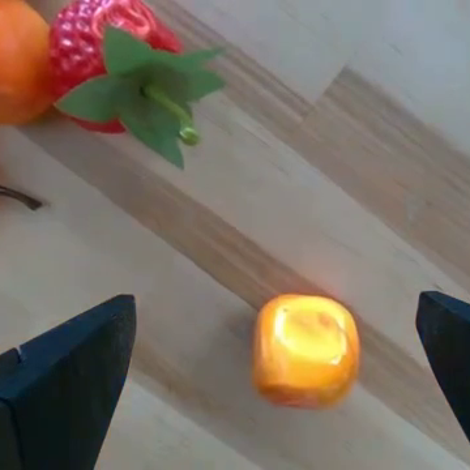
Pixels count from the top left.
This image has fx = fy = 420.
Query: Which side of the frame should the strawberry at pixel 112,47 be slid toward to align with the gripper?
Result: right
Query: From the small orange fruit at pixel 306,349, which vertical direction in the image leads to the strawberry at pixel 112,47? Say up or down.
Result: up
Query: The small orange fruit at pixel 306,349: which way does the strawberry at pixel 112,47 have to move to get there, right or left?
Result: right
